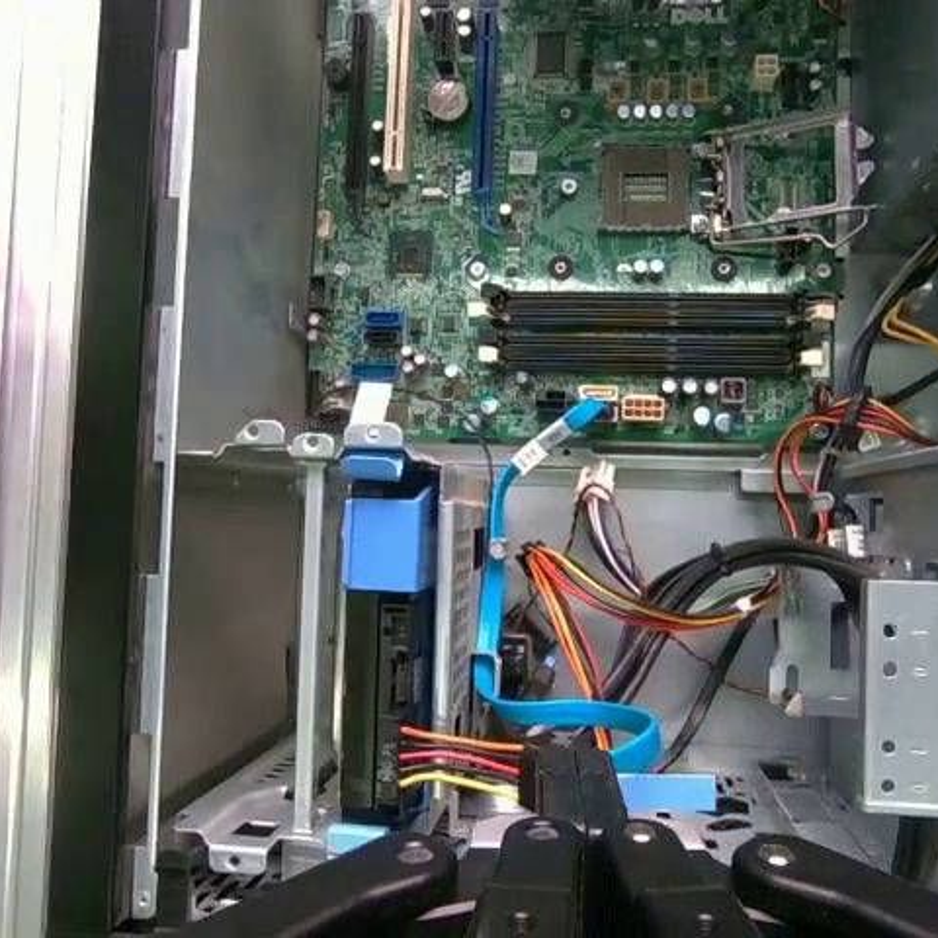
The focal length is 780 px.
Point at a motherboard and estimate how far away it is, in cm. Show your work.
Pixel: (587, 196)
Opposite edges: (317, 215), (858, 223)
Size in the image = sqrt((858 - 317)^2 + (223 - 215)^2) = 541 px
True size ≈ 24.6 cm
Depth = focal length * true size / size in the image = 780 * 24.6 / 541 = 35.5 cm
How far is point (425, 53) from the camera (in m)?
0.368
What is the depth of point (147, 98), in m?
0.215
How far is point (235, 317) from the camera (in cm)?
30.4
